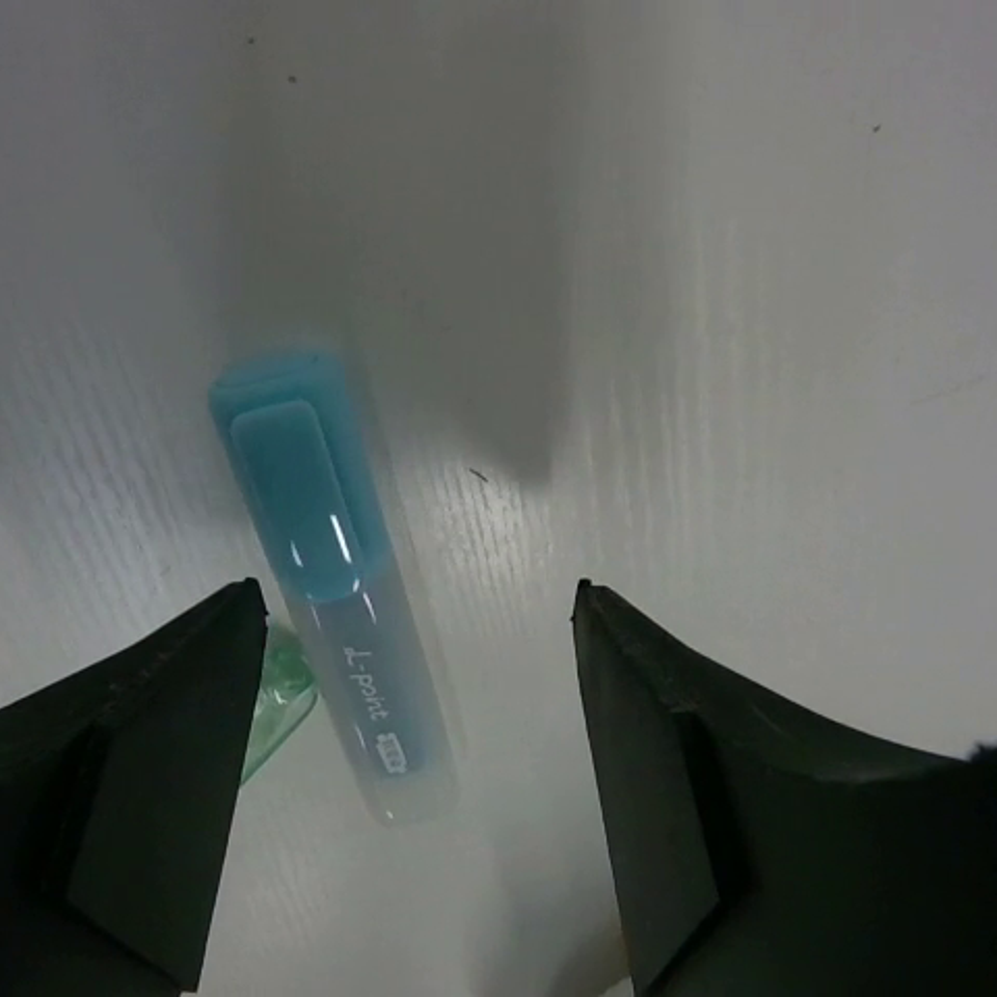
The mint green highlighter located at (275, 709) would vanish from the frame earliest under a pan in which direction, right or left? -> right
Suppose the light blue plastic highlighter pen located at (325, 563) gets nudged to the right in the picture; would it end up more centred? -> yes
Moving sideways at a steady speed, the mint green highlighter located at (275, 709) would exit the picture quickest by heading which way, left or right? -> left
